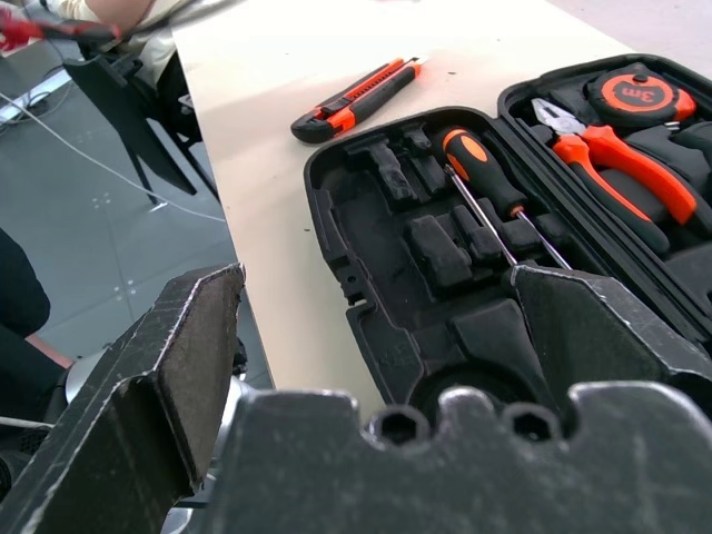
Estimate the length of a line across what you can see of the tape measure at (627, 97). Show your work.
Physical size ≈ 5.9 cm
Edge pixels: (591, 104), (679, 88)
Apparent size = sqrt((679 - 591)^2 + (104 - 88)^2) = 89 px
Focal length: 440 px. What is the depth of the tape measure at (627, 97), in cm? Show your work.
Distance = focal length * physical size / apparent size = 440 * 5.9 / 89 = 29.2 cm
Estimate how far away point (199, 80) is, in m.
0.463
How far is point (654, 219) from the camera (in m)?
0.252
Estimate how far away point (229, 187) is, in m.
0.349
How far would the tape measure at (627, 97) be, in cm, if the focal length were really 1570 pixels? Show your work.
Distance = focal length * physical size / apparent size = 1570 * 5.9 / 89 = 104.1 cm
